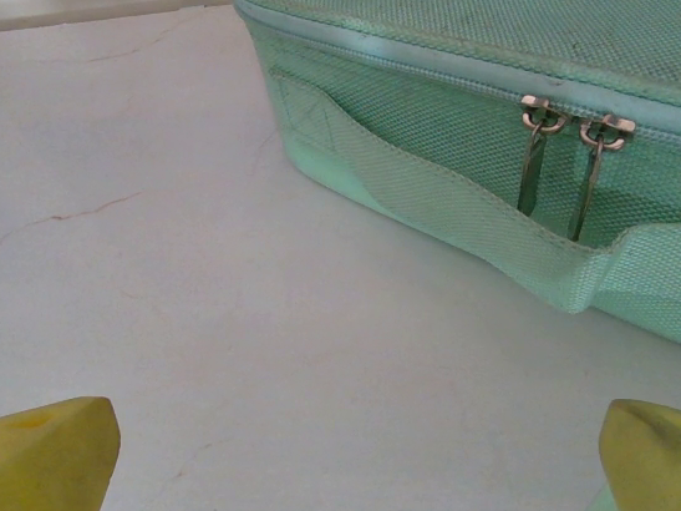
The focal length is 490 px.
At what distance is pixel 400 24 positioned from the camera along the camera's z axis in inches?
5.59

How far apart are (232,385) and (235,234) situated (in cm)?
7.5

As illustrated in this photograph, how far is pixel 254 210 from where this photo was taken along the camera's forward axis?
0.23 m

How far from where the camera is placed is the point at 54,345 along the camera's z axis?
8.09 inches

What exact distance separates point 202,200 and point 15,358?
0.10 meters

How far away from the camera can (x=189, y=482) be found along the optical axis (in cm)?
16.0

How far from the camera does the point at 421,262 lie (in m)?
0.20

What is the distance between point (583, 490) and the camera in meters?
0.14

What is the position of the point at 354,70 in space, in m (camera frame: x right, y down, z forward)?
(0.005, -0.061, 0.160)

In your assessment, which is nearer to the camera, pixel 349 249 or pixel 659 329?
pixel 659 329

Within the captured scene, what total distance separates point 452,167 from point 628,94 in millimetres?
59

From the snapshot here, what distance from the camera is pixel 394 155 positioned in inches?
5.90

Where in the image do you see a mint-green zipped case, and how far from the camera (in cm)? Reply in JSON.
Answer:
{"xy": [517, 112], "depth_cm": 12.8}

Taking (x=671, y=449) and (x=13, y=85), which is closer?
(x=671, y=449)

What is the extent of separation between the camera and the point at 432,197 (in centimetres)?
15.0

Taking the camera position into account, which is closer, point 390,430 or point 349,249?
point 390,430

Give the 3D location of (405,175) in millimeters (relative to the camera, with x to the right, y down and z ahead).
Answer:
(20, -25, 152)

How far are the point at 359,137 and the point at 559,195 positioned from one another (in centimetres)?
6.7
